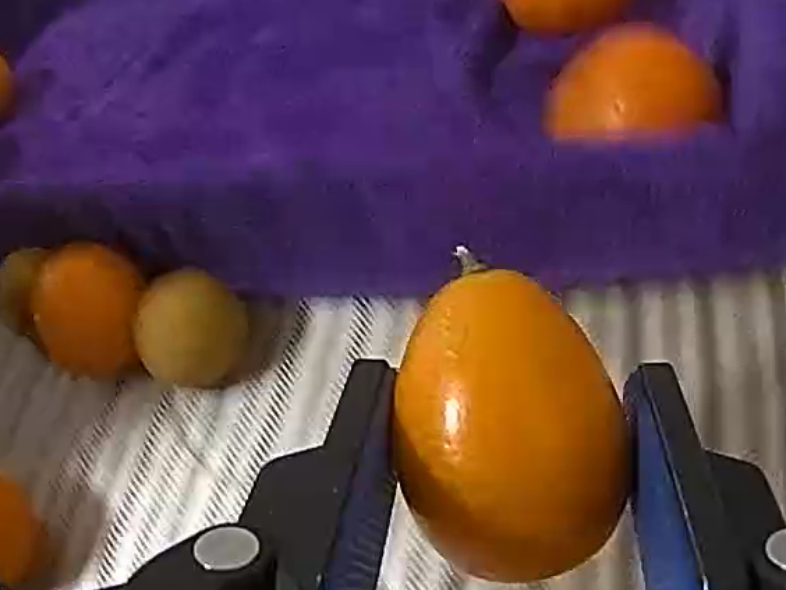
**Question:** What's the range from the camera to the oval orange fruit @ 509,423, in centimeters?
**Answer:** 9.9 centimeters.

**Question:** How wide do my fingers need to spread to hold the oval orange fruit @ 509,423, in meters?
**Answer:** 0.030 meters.

